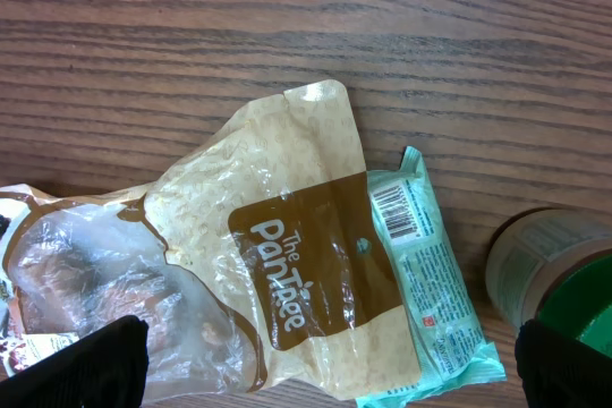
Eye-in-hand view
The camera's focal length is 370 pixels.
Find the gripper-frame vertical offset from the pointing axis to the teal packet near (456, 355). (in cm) Go 7.5 cm down.
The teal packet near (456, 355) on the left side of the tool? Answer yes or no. No.
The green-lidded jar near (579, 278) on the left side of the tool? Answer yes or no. No.
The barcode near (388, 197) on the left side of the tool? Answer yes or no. No.
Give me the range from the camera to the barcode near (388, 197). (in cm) About 17.2 cm from the camera.
